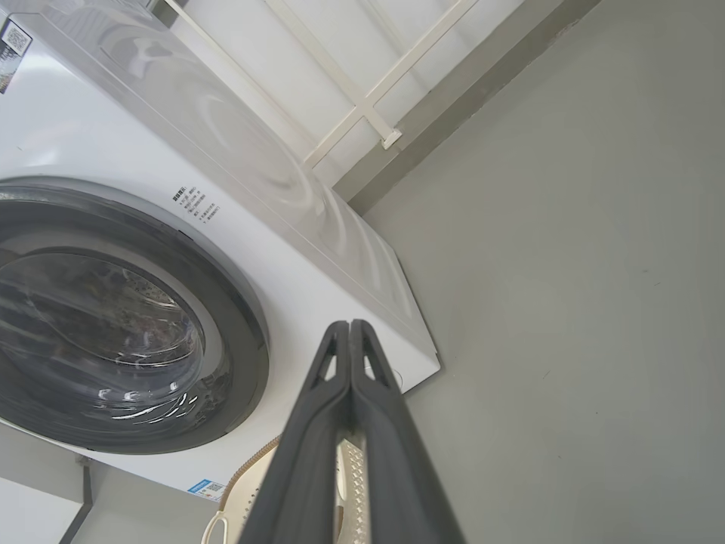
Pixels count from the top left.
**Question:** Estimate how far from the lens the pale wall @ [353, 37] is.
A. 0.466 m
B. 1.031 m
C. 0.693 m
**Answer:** B

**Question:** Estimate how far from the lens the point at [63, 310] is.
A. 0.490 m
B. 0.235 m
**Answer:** A

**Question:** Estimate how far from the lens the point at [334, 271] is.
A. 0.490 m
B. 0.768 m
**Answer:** A

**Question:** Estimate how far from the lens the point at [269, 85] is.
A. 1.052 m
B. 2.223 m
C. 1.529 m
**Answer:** A

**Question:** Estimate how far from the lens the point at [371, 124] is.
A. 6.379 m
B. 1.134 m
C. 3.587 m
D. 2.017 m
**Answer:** B

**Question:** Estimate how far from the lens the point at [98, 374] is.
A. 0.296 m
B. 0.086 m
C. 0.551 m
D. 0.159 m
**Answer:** C

